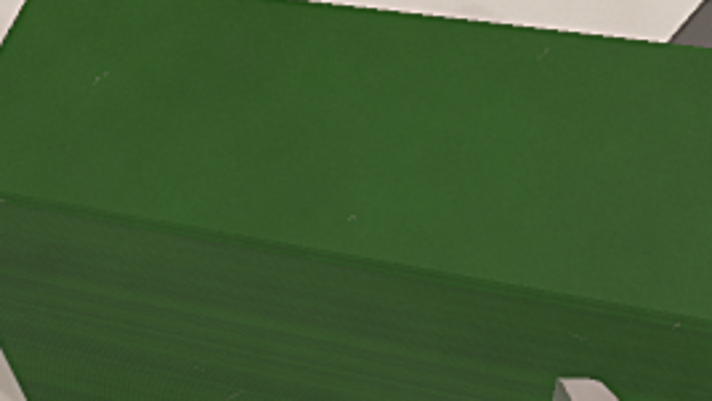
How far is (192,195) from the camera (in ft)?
0.475

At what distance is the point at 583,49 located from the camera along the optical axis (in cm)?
16.1

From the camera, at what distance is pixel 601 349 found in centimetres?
14.2

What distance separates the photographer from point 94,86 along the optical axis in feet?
0.515

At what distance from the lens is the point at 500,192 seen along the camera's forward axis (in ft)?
0.477

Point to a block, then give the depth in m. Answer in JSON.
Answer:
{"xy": [482, 256], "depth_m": 0.139}

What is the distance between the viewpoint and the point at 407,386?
16.2 centimetres

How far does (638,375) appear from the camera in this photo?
0.146m

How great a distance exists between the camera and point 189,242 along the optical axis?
143 millimetres
